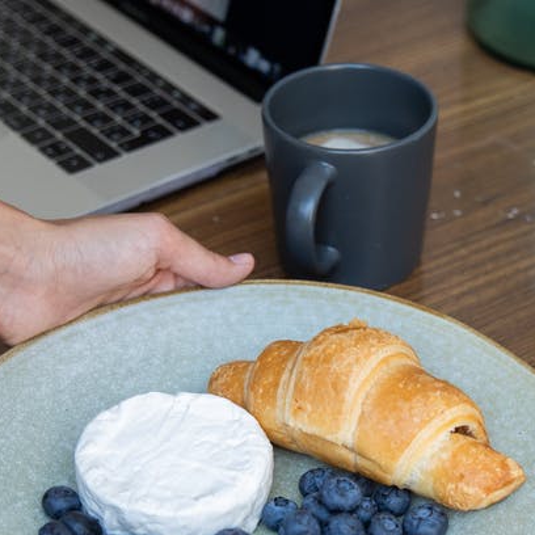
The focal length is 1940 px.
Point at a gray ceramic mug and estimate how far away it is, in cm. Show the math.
Pixel: (350, 172)
Edges: (346, 63), (353, 283)
Span in the image = sqrt((353 - 346)^2 + (283 - 63)^2) = 220 px
Physical span ≈ 10.8 cm
Depth = focal length * physical span / span in the image = 1940 * 10.8 / 220 = 95.2 cm
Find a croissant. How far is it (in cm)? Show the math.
Pixel: (370, 415)
Edges: (223, 365), (522, 477)
Span in the image = sqrt((522 - 223)^2 + (477 - 365)^2) = 319 px
Physical span ≈ 13.5 cm
Depth = focal length * physical span / span in the image = 1940 * 13.5 / 319 = 82.1 cm
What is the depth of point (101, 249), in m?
0.91
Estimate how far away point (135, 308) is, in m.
0.89
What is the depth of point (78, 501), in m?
0.81
